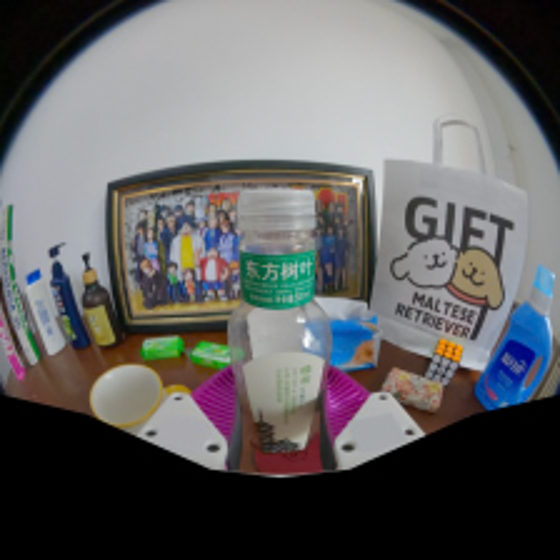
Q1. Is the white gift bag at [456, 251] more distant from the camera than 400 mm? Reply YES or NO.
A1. NO

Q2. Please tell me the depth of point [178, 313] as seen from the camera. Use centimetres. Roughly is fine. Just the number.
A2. 43

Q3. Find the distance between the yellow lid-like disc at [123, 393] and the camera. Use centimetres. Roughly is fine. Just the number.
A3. 18

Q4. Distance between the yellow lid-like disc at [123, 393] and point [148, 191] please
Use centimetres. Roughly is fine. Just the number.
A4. 38

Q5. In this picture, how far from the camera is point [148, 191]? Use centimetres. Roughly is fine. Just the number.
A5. 37

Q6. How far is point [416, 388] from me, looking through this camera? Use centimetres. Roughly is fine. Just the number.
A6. 25

